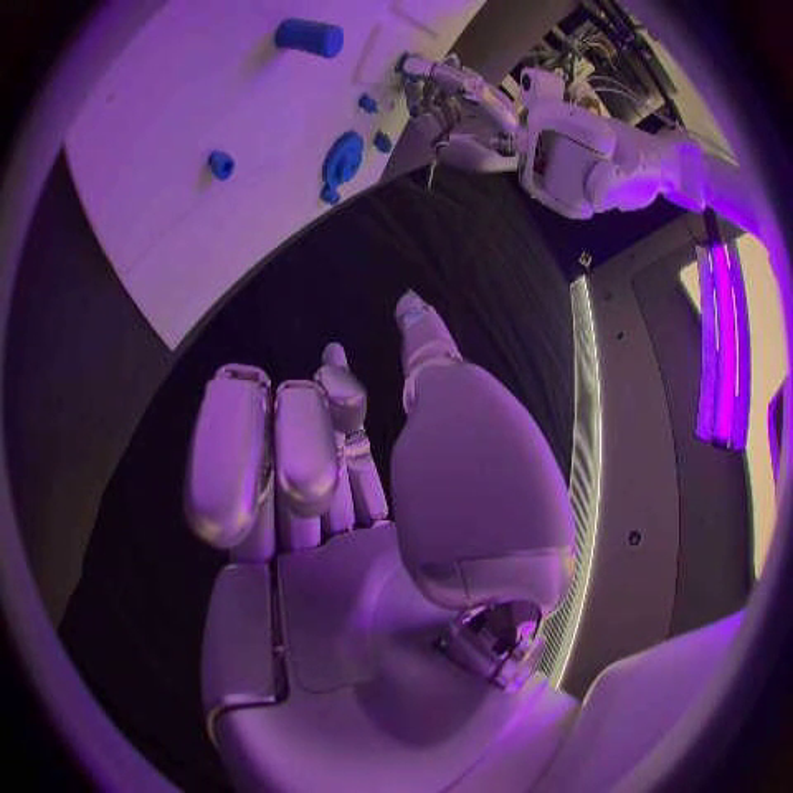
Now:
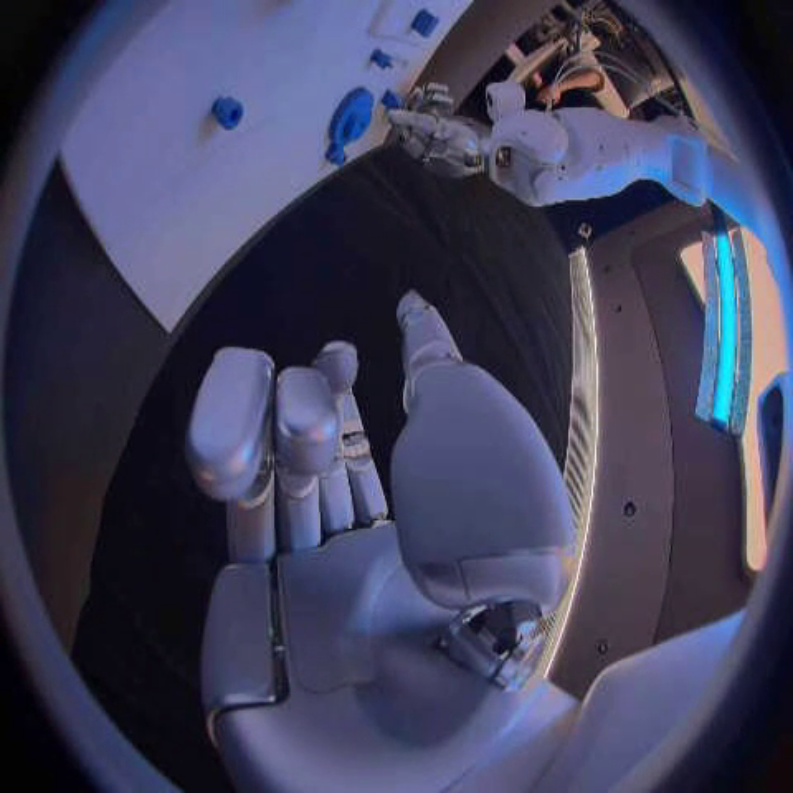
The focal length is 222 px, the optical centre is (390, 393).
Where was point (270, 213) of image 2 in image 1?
[267, 249]
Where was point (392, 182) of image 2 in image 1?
[393, 217]
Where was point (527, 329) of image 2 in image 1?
[527, 360]
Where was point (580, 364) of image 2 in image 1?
[582, 394]
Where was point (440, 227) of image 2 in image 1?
[439, 261]
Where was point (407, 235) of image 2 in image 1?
[406, 269]
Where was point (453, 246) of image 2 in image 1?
[452, 280]
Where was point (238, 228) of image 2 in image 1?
[237, 262]
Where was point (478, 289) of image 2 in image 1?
[477, 322]
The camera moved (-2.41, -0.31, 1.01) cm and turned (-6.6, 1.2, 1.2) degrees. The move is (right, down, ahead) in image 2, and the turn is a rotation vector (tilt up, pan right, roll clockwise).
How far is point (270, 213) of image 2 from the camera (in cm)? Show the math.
Match in image 1: (267, 249)
Lens distortion: too large to triangulate
Depth ≈ 19.4 cm
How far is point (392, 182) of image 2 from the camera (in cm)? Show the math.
Match in image 1: (393, 217)
Lens distortion: too large to triangulate
Depth ≈ 71.3 cm
